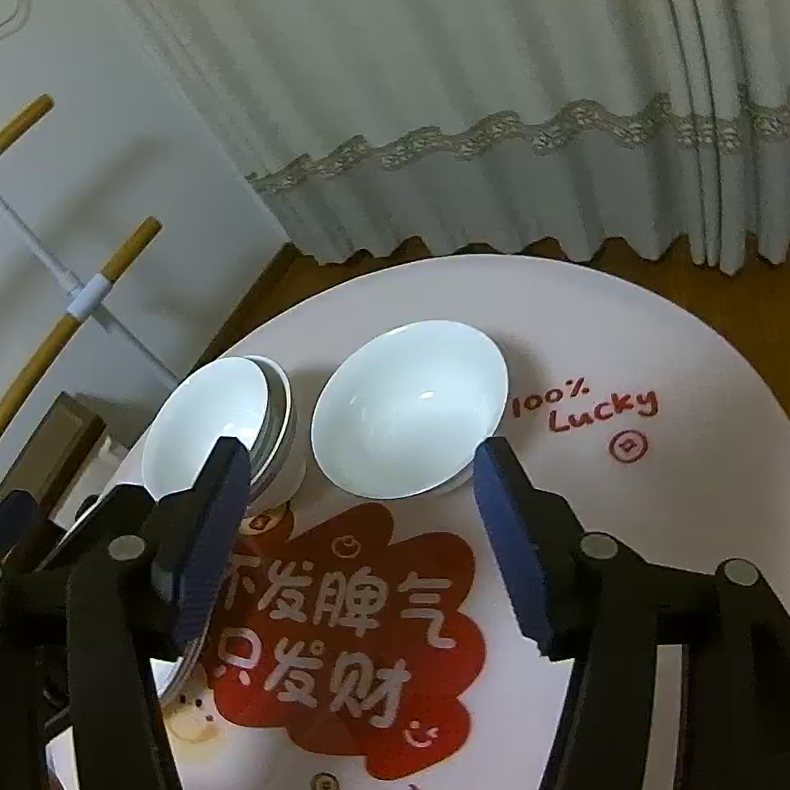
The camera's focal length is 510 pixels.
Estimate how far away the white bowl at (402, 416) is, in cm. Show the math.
Real size ≈ 11.4 cm
Opposite edges: (353, 494), (465, 324)
Size in the image = √((465 − 353)² + (494 − 324)²) = 204 px
Distance from the camera = focal length × real size / size in the image = 510 × 11.4 / 204 = 28.5 cm
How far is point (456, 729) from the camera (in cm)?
18.0
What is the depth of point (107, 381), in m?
1.479
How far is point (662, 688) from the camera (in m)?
0.146
